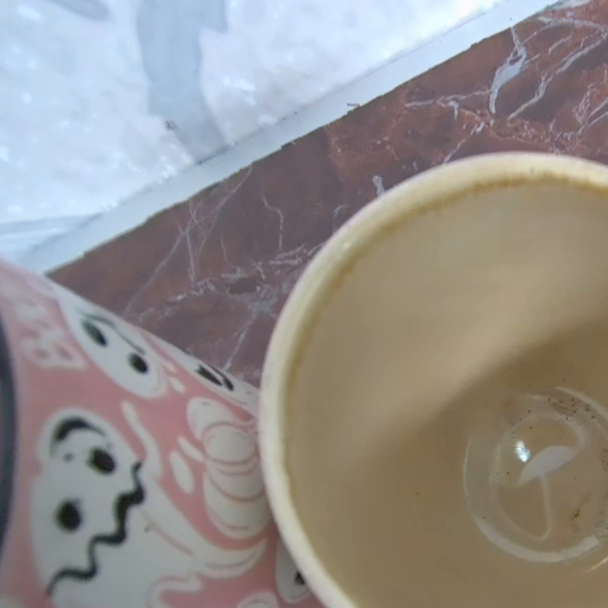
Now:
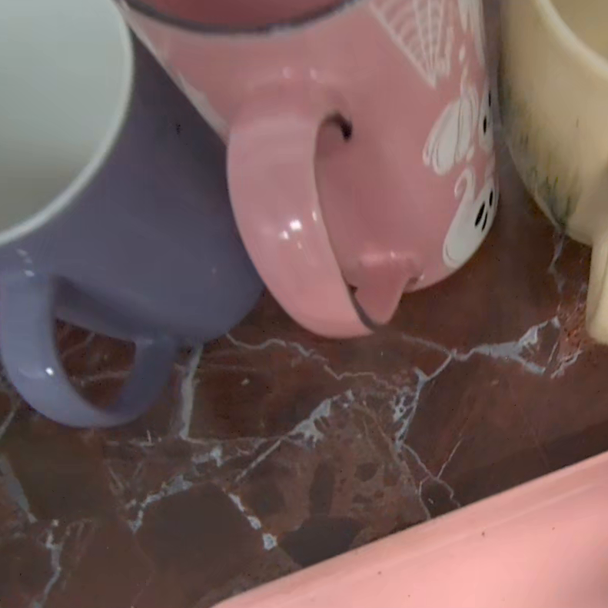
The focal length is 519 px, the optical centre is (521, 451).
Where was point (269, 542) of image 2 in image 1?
out of view
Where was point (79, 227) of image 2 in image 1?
out of view
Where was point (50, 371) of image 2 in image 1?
out of view
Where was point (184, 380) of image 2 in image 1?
out of view
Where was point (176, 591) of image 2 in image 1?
out of view
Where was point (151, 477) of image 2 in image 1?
out of view
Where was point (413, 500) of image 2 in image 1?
out of view
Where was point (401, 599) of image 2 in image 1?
out of view
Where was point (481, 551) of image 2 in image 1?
out of view
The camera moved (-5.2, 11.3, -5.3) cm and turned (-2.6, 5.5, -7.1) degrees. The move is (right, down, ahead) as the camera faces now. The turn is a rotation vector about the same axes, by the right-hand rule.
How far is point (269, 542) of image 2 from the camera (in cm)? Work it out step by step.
In image 1: out of view, so can't triangulate
Depth ≈ 20.4 cm
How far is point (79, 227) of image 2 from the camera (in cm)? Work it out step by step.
In image 1: out of view, so can't triangulate
Depth ≈ 13.9 cm
